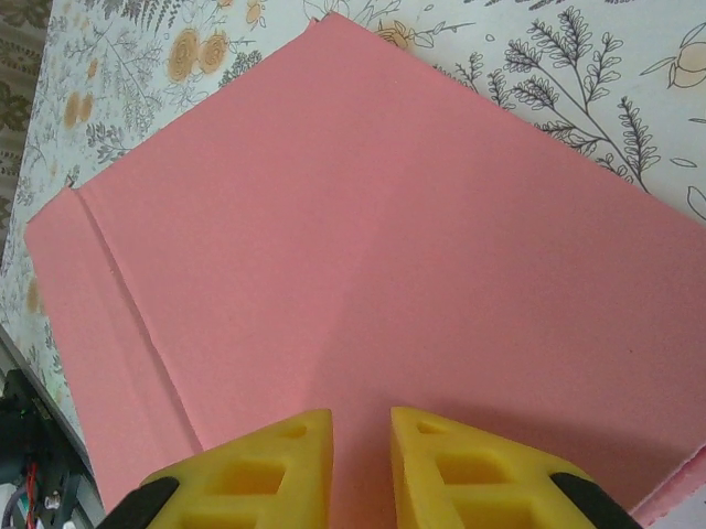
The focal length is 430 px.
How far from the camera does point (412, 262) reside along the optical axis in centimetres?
11.2

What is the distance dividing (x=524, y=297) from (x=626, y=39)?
101 millimetres

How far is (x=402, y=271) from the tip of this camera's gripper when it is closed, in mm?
40

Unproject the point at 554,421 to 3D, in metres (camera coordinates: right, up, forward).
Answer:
(0.040, -0.032, 0.087)

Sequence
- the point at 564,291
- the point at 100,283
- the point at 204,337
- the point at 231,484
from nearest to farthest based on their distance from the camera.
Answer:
1. the point at 231,484
2. the point at 564,291
3. the point at 204,337
4. the point at 100,283

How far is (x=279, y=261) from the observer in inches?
4.93

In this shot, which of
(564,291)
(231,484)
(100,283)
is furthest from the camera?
(100,283)

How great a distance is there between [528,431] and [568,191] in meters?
0.060

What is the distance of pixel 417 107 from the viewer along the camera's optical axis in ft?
0.454

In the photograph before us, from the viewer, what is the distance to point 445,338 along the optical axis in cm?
10.1

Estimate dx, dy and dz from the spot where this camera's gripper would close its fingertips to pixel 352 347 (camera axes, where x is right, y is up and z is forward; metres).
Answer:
(-0.002, 0.015, 0.014)

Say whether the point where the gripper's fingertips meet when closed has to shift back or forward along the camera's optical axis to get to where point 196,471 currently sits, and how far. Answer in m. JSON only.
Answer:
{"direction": "back", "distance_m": 0.028}

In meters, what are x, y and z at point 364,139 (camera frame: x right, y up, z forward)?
(0.003, 0.040, 0.138)

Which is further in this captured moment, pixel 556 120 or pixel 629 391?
pixel 556 120

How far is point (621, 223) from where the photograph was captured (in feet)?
0.332

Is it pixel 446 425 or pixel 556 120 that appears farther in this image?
pixel 556 120

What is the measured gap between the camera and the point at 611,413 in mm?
85

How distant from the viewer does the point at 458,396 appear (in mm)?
95

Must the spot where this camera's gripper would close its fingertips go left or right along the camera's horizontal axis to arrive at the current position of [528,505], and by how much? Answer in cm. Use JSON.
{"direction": "right", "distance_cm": 2.2}

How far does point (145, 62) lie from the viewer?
350mm

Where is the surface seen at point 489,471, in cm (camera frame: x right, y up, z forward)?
(2.2, -3.5, 7.1)

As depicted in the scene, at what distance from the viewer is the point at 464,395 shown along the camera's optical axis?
9.4 cm

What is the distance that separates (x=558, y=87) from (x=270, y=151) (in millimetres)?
103

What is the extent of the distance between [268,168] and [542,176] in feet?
0.279

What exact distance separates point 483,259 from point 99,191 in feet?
0.477

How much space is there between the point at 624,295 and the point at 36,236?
19.5 centimetres

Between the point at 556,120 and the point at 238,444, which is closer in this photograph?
the point at 238,444
